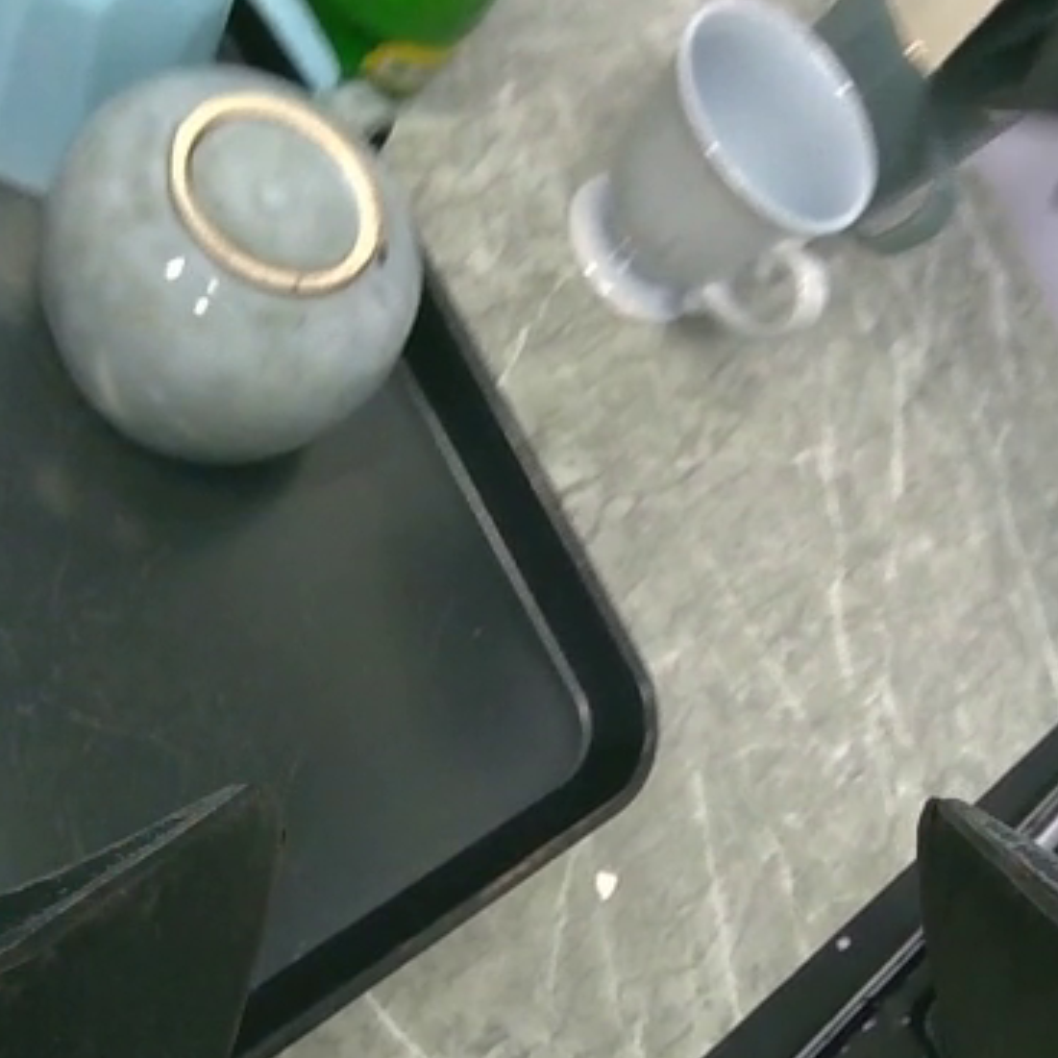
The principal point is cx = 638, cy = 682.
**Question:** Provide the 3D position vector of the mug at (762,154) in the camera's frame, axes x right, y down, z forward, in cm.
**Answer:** (4.8, -20.3, 43.2)

